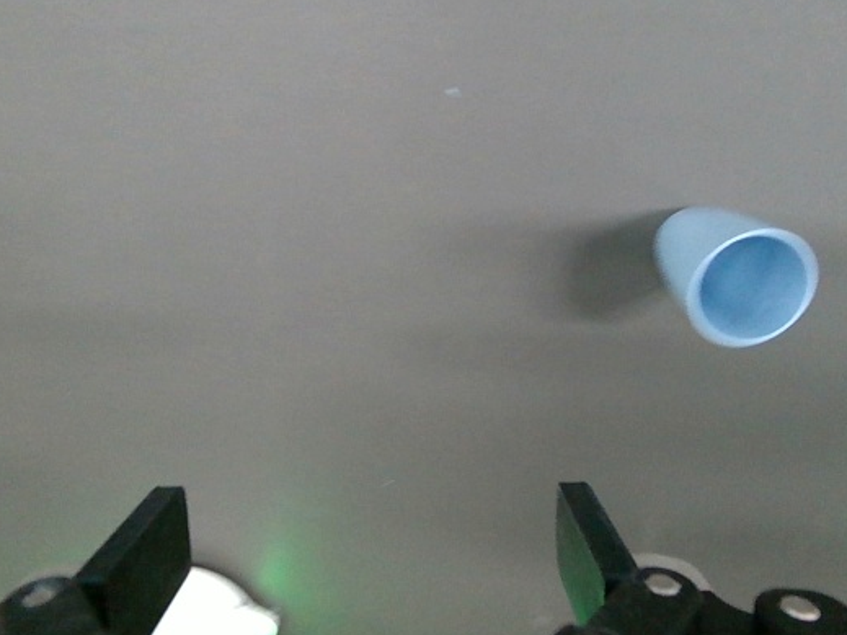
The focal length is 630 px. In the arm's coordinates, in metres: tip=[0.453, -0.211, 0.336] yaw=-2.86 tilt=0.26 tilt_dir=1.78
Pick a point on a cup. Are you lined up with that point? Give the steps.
Cup: at (741, 275)
Spot straight below the gripper: (408, 216)
Error right in the picture ≈ 0.245 m
Error up in the picture ≈ -0.039 m
Picture right, in the arm's axes = (cos(yaw), sin(yaw)) = (cos(-2.86), sin(-2.86)) = (-0.961, -0.278)
Picture up, in the arm's axes = (-sin(yaw), cos(yaw)) = (0.278, -0.961)
Move = error right · picture right + error up · picture up = 0.245 · (-0.961, -0.278) + (-0.039) · (0.278, -0.961) = (-0.246, -0.031) m
Goal = tip + move = (0.453, -0.211) + (-0.246, -0.031) = (0.207, -0.242) m
Distance to move = √((-0.246)² + (-0.031)²) = 0.248 m
Lined up (within 0.02 m)? 0.248 ≥ 0.02, so no
